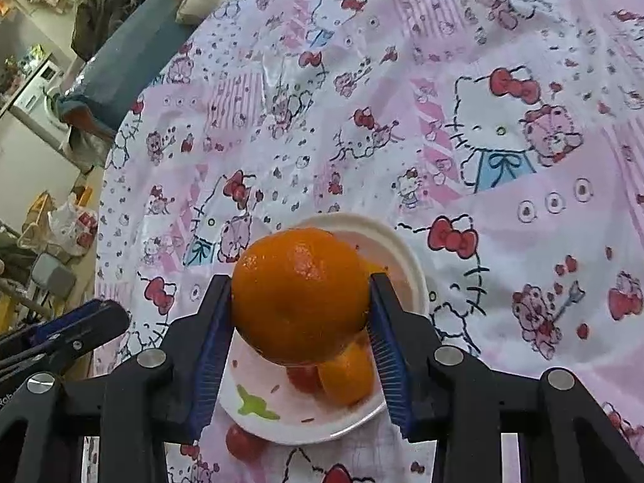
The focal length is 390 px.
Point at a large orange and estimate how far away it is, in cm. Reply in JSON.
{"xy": [300, 293], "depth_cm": 10.3}
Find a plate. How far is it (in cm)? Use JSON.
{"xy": [410, 265], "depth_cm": 27.0}
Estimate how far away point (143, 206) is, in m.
0.539
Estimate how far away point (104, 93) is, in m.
0.566
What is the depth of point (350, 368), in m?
0.232
